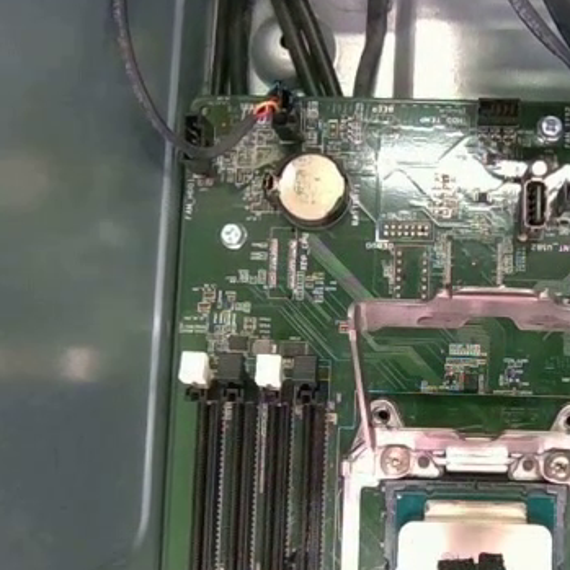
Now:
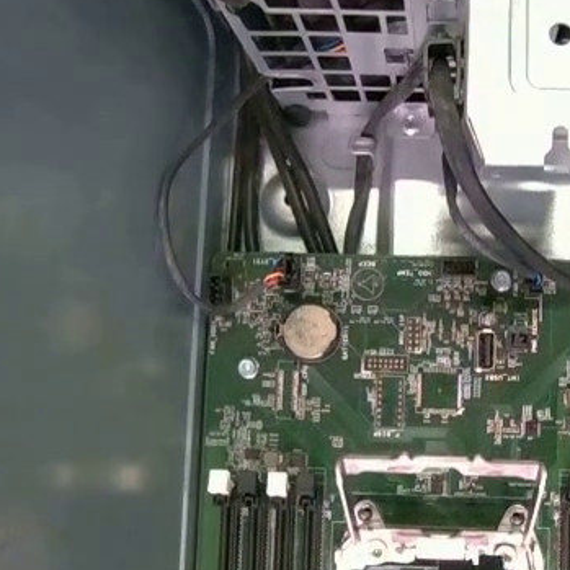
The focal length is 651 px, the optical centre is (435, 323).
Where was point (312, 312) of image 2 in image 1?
[314, 163]
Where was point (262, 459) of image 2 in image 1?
[250, 349]
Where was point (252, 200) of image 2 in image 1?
[240, 45]
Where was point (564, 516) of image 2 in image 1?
out of view
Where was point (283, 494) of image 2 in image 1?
[276, 383]
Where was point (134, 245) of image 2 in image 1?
[78, 27]
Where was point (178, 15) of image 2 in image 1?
out of view
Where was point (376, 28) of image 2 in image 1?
out of view
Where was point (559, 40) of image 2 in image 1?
out of view
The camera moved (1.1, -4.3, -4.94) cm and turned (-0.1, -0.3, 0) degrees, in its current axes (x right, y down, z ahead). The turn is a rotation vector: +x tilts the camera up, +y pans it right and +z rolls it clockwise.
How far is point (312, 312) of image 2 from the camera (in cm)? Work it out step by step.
Same point in image 1: (314, 163)
Lens distortion: small
With the camera's turn undone = (314, 163) rotated by (0.1, 0.3, 0) degrees = (317, 162)
Parallax in y = 162 − 312 = -150 px
Pixels from centre = 162 − 323 = -161 px
Depth = (focal length × move down − pixels from centre × move ahead) / parallax = (651 × (-4.3) − (-161) × (-4.94)) / (-150) = (-2799.3 − 795.34) / (-150) = -3594.64 / (-150) = 24.0 cm
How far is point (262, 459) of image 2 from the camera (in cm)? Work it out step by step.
Same point in image 1: (250, 349)
Lens distortion: small
With the camera's turn undone = (250, 349) rotated by (0.1, 0.3, 0) degrees = (254, 348)
Parallax in y = 348 − 459 = -111 px
Pixels from centre = 348 − 323 = 25 px
Depth = (focal length × move down − pixels from centre × move ahead) / parallax = (651 × (-4.3) − 25 × (-4.94)) / (-111) = (-2799.3 − (-123.5)) / (-111) = -2675.8 / (-111) = 24.1 cm
